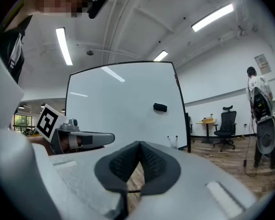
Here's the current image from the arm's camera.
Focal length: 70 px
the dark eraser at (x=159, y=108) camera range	563 mm
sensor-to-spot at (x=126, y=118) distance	580 mm
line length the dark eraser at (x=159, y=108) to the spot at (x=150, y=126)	171 mm
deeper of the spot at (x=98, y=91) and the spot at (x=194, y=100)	the spot at (x=194, y=100)
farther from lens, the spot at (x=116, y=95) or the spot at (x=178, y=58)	the spot at (x=178, y=58)
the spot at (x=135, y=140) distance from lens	561 mm
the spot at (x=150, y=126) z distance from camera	579 mm
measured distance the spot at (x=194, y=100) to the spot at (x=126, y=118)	2915 mm
